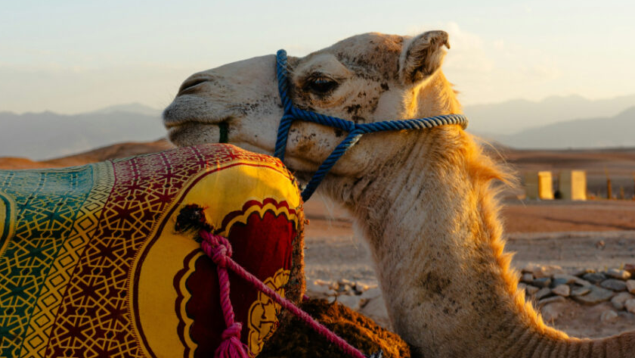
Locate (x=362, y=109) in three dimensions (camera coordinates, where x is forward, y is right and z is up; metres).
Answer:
(3.02, 0.20, 0.31)

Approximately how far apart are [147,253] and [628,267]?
6.79m

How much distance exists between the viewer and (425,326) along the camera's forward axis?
279 centimetres

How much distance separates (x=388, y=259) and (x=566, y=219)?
15680 millimetres

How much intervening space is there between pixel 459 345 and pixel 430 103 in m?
1.09

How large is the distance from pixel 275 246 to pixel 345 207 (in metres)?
1.04

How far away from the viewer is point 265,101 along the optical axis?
3.06m

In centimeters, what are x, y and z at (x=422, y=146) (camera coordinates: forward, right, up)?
(304, 47, 15)

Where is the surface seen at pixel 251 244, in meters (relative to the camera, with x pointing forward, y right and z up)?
(2.10, -0.20, -0.20)

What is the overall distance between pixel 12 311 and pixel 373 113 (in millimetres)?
1746

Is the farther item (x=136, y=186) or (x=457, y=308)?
(x=457, y=308)

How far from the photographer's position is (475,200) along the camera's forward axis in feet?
10.0

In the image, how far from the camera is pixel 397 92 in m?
3.02

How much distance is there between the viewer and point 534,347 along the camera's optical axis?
2.81m

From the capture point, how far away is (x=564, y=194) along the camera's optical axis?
27.4 metres

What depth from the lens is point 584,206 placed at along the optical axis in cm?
2101

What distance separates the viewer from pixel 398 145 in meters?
3.02

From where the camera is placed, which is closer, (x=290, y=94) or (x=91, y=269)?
(x=91, y=269)

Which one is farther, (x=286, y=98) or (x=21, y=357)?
(x=286, y=98)

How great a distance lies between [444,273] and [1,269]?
1.72 m

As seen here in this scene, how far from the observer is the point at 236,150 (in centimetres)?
225
